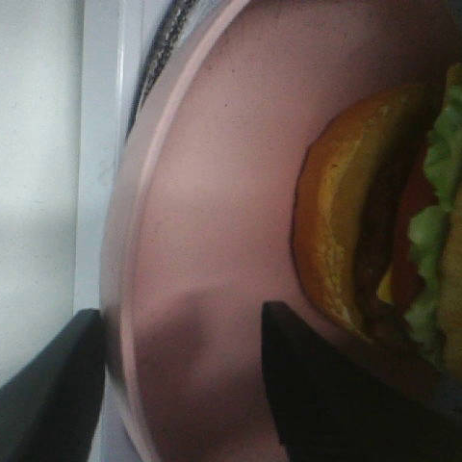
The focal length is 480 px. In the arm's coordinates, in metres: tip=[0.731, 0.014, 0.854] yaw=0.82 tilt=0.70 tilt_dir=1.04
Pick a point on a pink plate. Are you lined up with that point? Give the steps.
Pink plate: at (206, 172)
Going straight down, the gripper lands at: (132, 311)
Gap right in the image ≈ 0.031 m
Gap up in the image ≈ 0.037 m
Image right, in the arm's axes = (cos(yaw), sin(yaw)) = (cos(0.82), sin(0.82)) = (0.682, 0.731)
Image up, in the arm's axes = (-sin(yaw), cos(yaw)) = (-0.731, 0.682)
Move = gap right × image right + gap up × image up = 0.031 × (0.682, 0.731) + 0.037 × (-0.731, 0.682) = (-0.006, 0.048) m
Goal = tip + move = (0.731, 0.014) + (-0.006, 0.048) = (0.725, 0.062) m
Distance to move = √((-0.006)² + 0.048²) = 0.048 m
Lined up (within 0.02 m)? 0.048 ≥ 0.02, so no
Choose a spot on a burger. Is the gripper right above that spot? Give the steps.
Burger: at (391, 221)
Going straight down, the gripper lands at: (132, 311)
Gap right in the image ≈ 0.086 m
Gap up in the image ≈ 0.020 m
Image right, in the arm's axes = (cos(yaw), sin(yaw)) = (cos(0.82), sin(0.82)) = (0.682, 0.731)
Image up, in the arm's axes = (-sin(yaw), cos(yaw)) = (-0.731, 0.682)
Move = gap right × image right + gap up × image up = 0.086 × (0.682, 0.731) + 0.020 × (-0.731, 0.682) = (0.044, 0.077) m
Goal = tip + move = (0.731, 0.014) + (0.044, 0.077) = (0.775, 0.091) m
Distance to move = √(0.044² + 0.077²) = 0.089 m
Lined up (within 0.02 m)? 0.089 ≥ 0.02, so no
